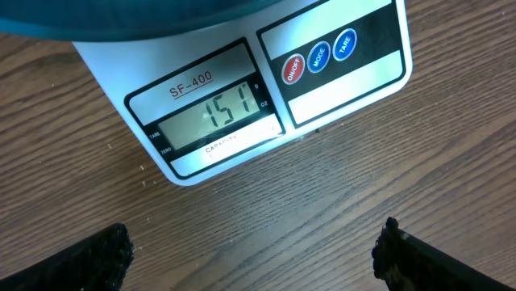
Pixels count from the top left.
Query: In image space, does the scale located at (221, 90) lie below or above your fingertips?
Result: above
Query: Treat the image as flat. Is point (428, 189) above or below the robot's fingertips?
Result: above
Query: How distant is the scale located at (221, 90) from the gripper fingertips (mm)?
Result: 76
